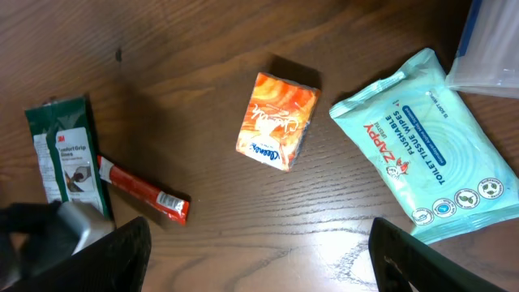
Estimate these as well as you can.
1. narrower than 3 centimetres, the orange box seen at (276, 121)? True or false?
False.
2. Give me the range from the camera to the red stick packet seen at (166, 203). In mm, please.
About 312 millimetres.
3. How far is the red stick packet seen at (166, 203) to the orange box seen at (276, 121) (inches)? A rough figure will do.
About 7 inches.
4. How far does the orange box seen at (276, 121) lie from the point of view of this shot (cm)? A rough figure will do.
About 22 centimetres.
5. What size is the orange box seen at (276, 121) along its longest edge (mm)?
About 73 millimetres.
